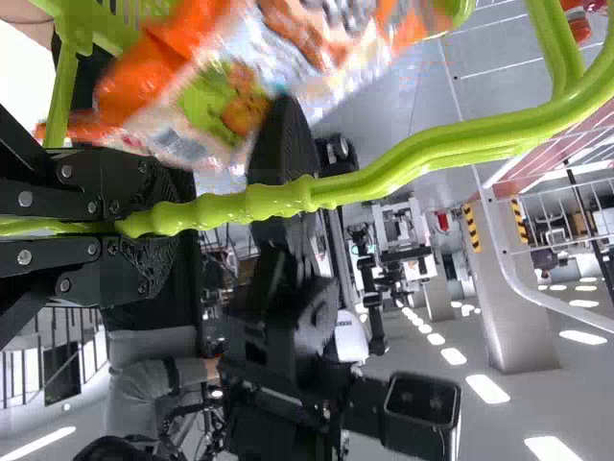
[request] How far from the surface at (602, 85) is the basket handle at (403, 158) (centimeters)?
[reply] 6.6 centimeters
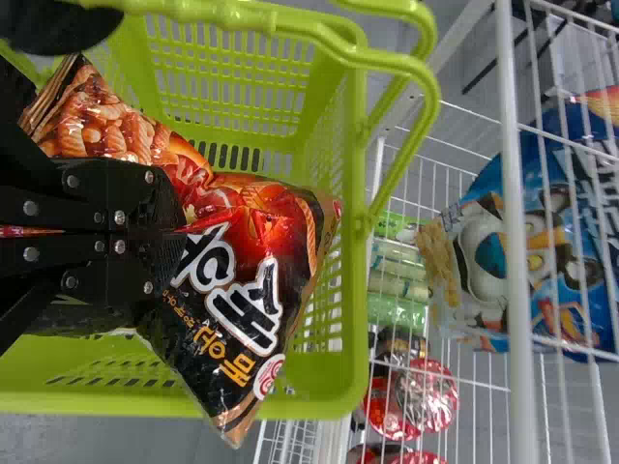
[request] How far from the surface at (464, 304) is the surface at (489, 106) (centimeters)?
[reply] 158.7 centimeters
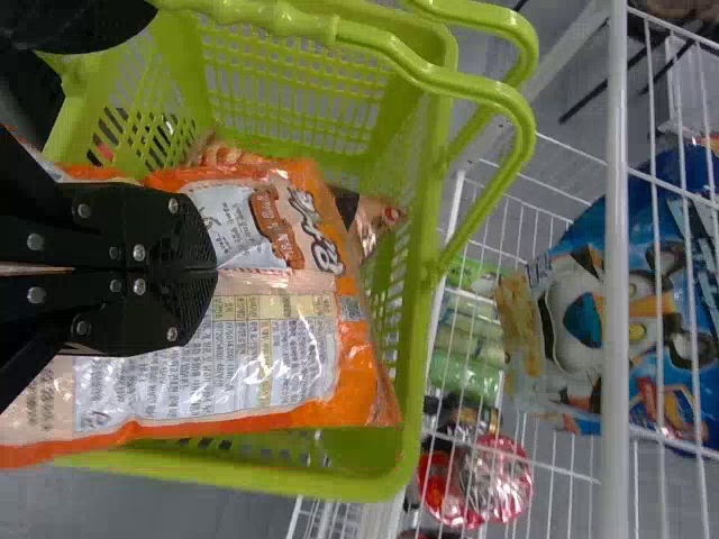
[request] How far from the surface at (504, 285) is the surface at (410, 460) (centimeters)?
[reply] 33.1 centimeters
